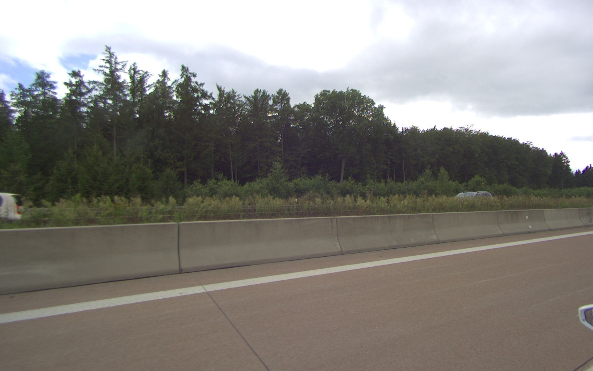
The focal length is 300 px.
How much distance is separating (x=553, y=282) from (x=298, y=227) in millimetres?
4544

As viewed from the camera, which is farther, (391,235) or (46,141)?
(46,141)

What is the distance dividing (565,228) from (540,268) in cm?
898

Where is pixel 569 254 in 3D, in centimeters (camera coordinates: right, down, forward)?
(632, 150, 709)

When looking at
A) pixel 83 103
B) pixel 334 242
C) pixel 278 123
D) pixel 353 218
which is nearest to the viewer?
pixel 334 242

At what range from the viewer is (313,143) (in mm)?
79533

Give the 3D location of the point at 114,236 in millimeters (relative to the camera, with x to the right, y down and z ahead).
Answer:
(-2966, 748, 4883)

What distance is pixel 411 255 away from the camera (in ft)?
22.0

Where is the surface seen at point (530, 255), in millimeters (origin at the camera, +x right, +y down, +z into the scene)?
(5358, 1507, 7040)

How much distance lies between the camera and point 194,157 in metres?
60.5

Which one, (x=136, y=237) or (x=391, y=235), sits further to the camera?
(x=391, y=235)

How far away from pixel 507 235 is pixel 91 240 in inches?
449

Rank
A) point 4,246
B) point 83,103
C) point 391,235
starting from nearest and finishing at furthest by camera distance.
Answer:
point 4,246 < point 391,235 < point 83,103

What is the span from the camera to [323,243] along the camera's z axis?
22.3ft

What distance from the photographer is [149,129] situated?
56914 millimetres

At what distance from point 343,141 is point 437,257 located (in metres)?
70.4

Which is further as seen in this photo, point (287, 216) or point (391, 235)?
point (391, 235)

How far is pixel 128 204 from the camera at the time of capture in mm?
6477

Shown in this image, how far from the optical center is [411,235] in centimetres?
829

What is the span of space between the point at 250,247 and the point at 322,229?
1.78 meters

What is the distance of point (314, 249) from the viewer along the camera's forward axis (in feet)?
21.8

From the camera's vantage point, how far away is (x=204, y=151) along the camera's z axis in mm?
59669

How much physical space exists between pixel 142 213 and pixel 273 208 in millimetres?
3102
